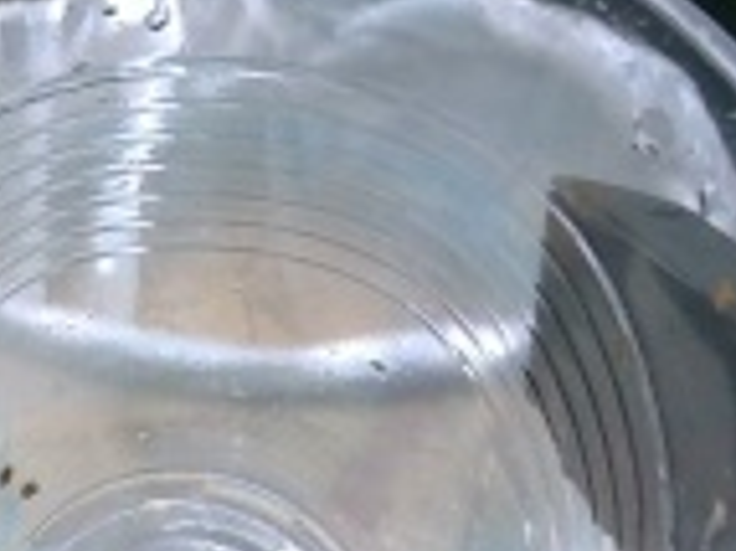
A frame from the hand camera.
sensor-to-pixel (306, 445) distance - 6.3 inches
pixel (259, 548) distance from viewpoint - 6.0 inches
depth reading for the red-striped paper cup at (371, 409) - Not found
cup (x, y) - (285, 332)
